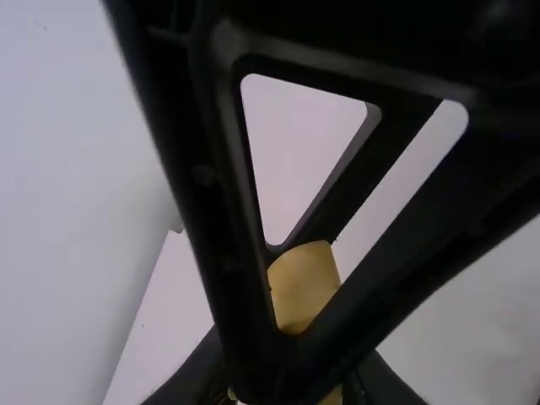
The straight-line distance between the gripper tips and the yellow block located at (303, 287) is 2.5 centimeters.
